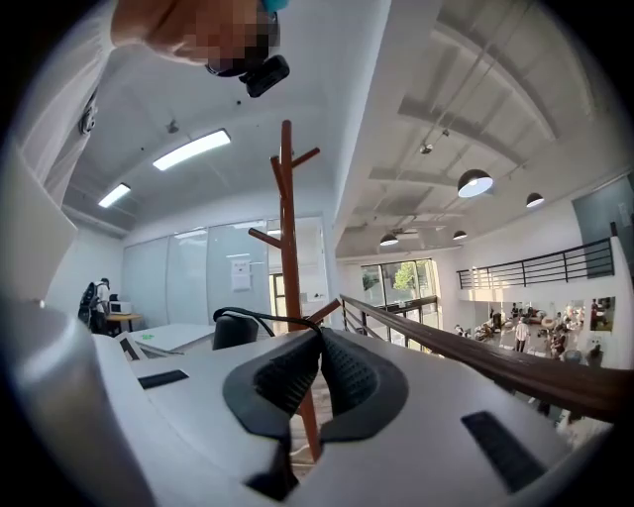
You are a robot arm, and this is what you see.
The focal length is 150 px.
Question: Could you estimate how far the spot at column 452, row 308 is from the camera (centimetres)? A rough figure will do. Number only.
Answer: 477

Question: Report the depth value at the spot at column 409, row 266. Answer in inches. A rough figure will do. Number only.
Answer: 220

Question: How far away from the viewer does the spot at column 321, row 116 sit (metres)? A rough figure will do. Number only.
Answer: 1.95

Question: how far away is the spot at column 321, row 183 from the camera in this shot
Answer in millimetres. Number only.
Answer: 2743

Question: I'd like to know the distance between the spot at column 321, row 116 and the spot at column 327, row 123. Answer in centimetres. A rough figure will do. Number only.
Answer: 15

